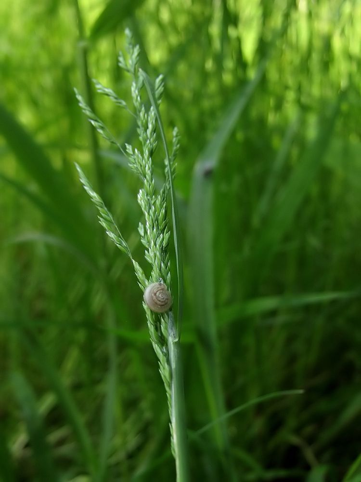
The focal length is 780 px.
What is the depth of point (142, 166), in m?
0.184
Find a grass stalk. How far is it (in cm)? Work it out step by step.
Location: (149, 236)
Endpoints: (129, 34), (183, 479)
Apparent size = sqrt((183 - 129)**2 + (479 - 34)**2) = 448 px
Actual size ~ 10.5 cm
Depth = focal length * actual size / apparent size = 780 * 10.5 / 448 = 18.3 cm
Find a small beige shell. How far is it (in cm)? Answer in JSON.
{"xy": [158, 298], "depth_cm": 17.9}
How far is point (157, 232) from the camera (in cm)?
17.7
